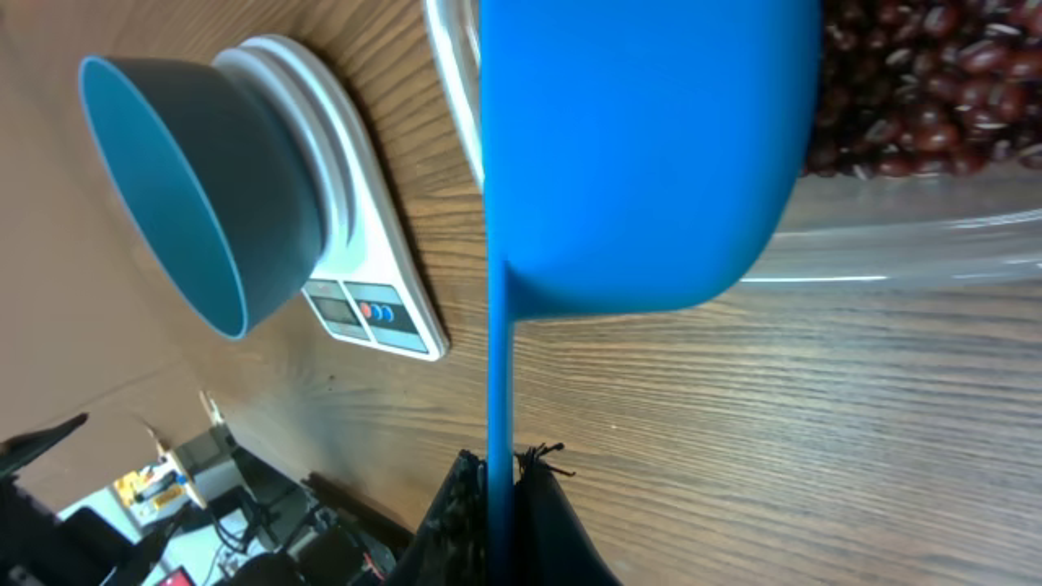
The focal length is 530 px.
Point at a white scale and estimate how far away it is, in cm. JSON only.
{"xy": [363, 290], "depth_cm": 36.1}
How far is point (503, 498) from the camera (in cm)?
7.3
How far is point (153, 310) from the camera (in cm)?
99.7
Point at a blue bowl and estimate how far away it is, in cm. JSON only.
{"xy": [207, 171], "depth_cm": 24.5}
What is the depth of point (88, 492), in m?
0.91
